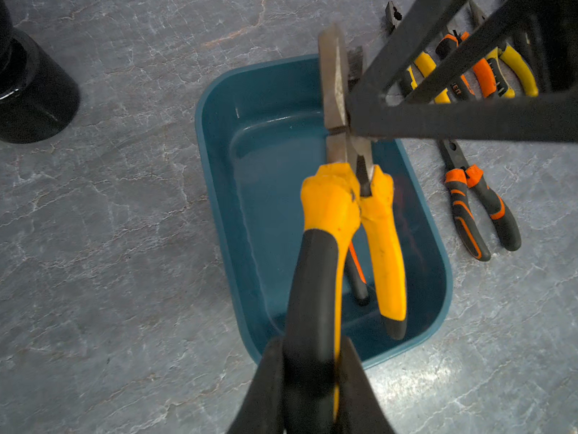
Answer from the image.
Order pixel column 469, row 258 and pixel column 154, row 404 by distance to the camera: which is closest?
a) pixel column 154, row 404
b) pixel column 469, row 258
a

Order pixel column 454, row 234 and pixel column 275, row 53 by distance to the camera: which is closest?
a) pixel column 275, row 53
b) pixel column 454, row 234
b

Does the gap between the lens and pixel column 489, row 367 exceed 40 cm?
a) Yes
b) No
b

Work out how far pixel column 23, row 416 is from the camera's viewpoint.
a) 10 cm
b) 5 cm
c) 21 cm
d) 3 cm
c

Find the distance between pixel column 84, row 236 and the camera.
a) 24 cm
b) 10 cm
c) 15 cm
d) 6 cm
a

dist pixel column 469, row 258 to pixel column 275, row 53?
a) 65 cm
b) 32 cm
b

